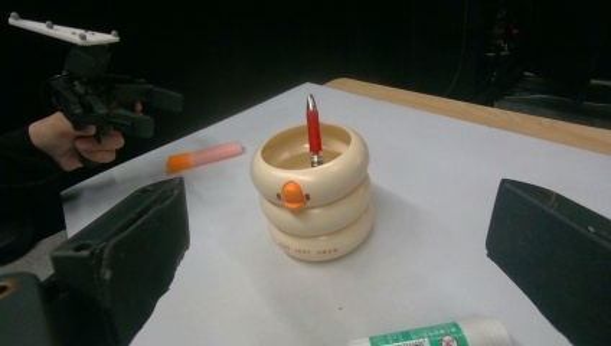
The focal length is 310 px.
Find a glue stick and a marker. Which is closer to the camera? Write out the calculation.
Glue stick: at (433, 332), depth ≈ 19.4 cm
Marker: at (203, 156), depth ≈ 47.3 cm
Depths: 19.4 < 47.3
Closer: glue stick
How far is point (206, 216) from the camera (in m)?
0.371
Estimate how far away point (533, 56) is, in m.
1.707
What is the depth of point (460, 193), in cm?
32.5
